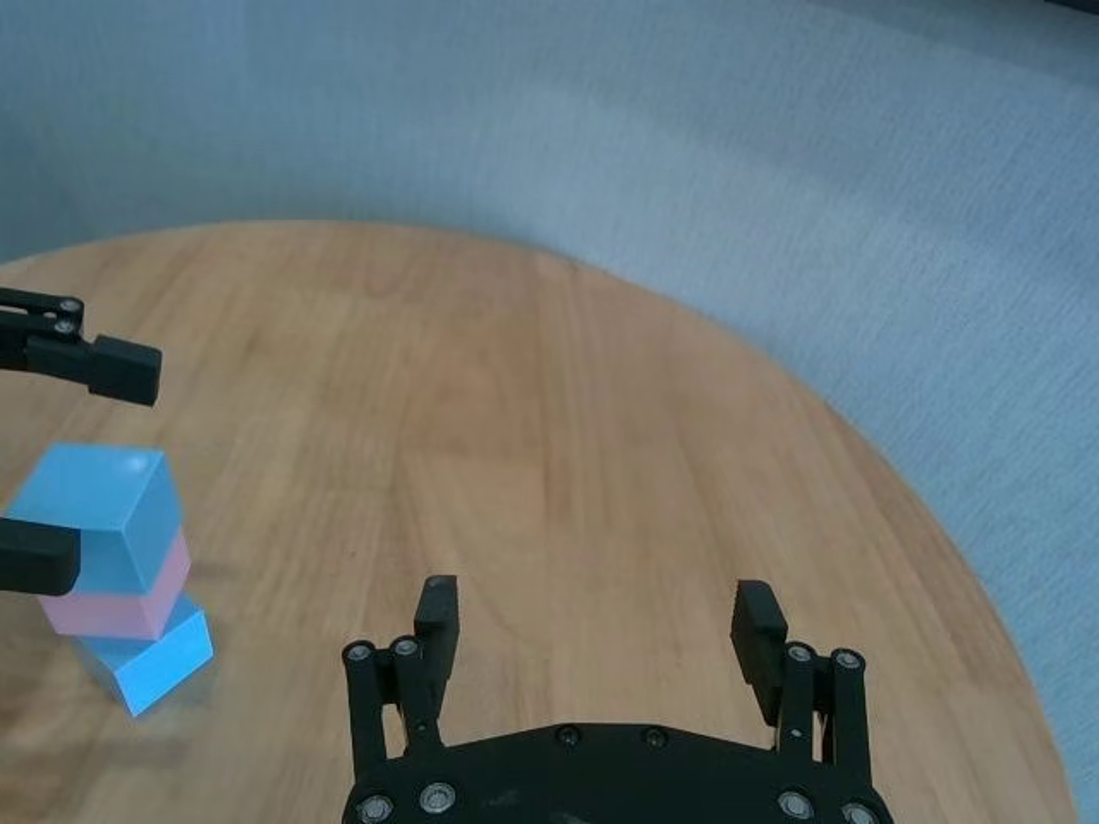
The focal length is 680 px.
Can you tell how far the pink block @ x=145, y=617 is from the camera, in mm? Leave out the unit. 200
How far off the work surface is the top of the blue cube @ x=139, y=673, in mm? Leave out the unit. 31
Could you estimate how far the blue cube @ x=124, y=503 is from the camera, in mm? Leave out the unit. 181
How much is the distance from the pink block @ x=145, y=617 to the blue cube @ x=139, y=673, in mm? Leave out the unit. 29
